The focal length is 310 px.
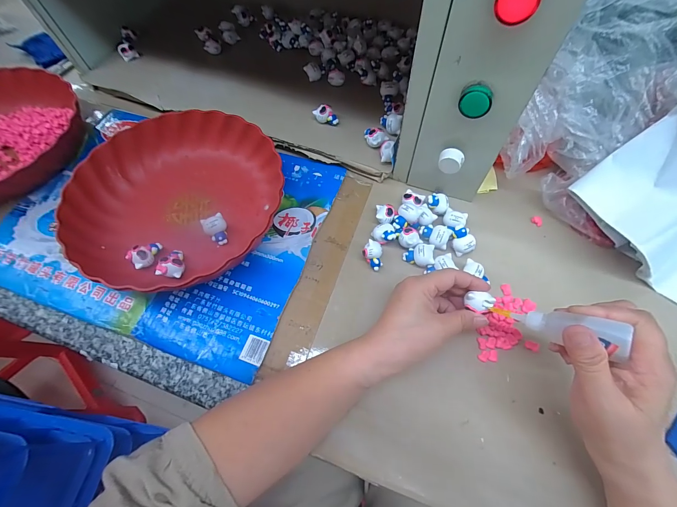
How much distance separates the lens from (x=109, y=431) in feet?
1.282

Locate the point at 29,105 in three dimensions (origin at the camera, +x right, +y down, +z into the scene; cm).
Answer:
(-49.0, -23.5, 48.9)

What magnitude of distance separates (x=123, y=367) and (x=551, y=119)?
1.718 feet

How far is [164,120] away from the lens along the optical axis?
0.410m

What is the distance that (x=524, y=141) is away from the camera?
0.352 m

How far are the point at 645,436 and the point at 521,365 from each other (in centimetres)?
10.4

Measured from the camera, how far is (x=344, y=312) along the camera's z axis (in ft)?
1.098

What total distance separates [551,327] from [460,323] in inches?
2.72

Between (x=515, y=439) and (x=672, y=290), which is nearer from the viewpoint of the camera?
(x=515, y=439)

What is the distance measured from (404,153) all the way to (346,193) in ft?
0.290

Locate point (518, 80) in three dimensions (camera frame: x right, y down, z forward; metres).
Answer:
(0.150, -0.145, 0.258)

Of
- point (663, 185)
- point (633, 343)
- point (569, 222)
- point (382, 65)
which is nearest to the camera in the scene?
point (633, 343)

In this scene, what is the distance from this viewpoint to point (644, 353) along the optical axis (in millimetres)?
207

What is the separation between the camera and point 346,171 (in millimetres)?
422

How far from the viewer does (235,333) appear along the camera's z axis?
0.323 meters

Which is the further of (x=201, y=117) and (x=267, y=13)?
(x=267, y=13)

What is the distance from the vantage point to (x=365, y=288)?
13.65 inches

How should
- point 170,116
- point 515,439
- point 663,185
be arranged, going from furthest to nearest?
point 170,116 > point 663,185 > point 515,439

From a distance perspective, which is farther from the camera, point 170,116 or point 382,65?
point 382,65

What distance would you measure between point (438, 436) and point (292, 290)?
0.655 feet

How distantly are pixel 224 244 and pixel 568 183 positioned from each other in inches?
15.88

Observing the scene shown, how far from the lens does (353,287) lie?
1.132ft

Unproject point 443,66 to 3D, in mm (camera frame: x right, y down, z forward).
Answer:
(93, -165, 273)
